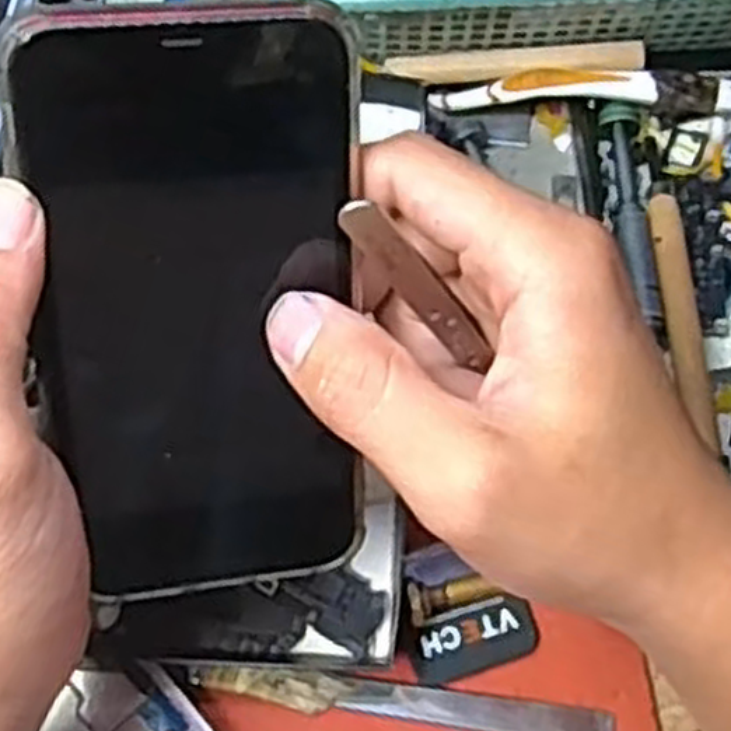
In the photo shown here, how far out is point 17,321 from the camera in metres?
0.23

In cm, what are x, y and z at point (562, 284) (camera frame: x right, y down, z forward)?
(4.4, -1.8, 24.2)

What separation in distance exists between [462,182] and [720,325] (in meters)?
0.18

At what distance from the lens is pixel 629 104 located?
41.4cm

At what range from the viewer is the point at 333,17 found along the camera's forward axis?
0.772 feet

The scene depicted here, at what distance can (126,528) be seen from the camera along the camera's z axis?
285 mm

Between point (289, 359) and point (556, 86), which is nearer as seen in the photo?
point (289, 359)

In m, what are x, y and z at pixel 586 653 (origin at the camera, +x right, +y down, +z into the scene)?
(0.069, 0.088, 0.354)

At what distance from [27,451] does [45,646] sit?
0.05m

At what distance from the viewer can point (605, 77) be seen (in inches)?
16.14

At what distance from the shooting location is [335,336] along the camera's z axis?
0.804 ft

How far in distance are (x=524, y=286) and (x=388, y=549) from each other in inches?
5.26

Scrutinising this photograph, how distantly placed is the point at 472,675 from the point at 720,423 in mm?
120

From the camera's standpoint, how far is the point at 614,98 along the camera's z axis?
1.348 ft

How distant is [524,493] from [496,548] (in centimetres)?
1.3

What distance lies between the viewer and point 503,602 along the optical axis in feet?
1.17

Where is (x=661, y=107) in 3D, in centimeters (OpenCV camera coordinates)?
(11.5, -10.0, 41.5)

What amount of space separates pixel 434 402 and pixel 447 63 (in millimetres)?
225

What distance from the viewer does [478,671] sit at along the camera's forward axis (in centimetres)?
35.3
